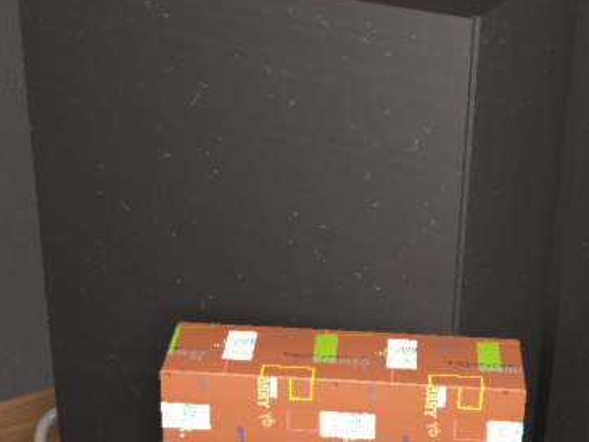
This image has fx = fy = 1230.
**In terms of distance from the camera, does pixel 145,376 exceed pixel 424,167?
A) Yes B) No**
A)

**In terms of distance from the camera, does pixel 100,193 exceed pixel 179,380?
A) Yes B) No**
A)

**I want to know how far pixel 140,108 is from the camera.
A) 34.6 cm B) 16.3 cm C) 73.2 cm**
C)

